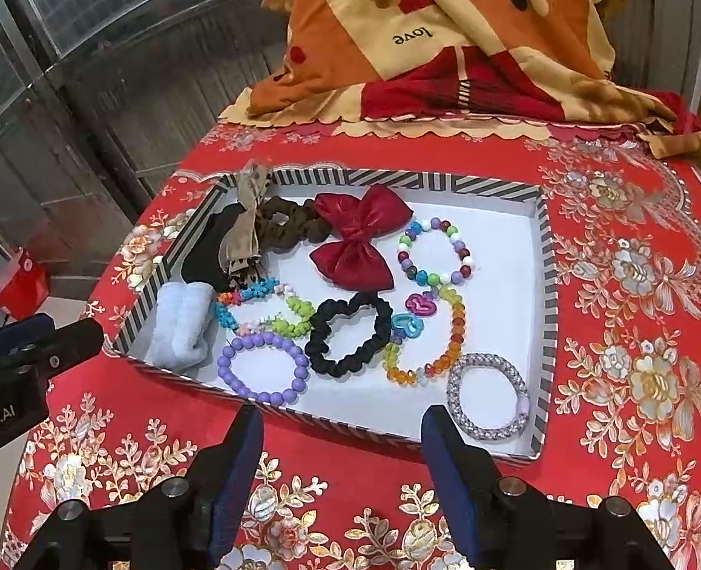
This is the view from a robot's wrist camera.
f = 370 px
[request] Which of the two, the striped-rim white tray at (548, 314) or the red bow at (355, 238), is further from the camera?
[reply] red bow
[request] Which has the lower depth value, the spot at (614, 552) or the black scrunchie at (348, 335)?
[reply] spot at (614, 552)
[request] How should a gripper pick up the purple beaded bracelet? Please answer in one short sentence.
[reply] Pinch one side of the beaded ring gently and lift it straight up.
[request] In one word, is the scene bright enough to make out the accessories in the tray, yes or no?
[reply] Yes
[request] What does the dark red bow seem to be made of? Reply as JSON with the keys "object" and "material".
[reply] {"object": "dark red bow", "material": "shiny fabric"}
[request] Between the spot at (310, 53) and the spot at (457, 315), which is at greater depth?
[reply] spot at (310, 53)
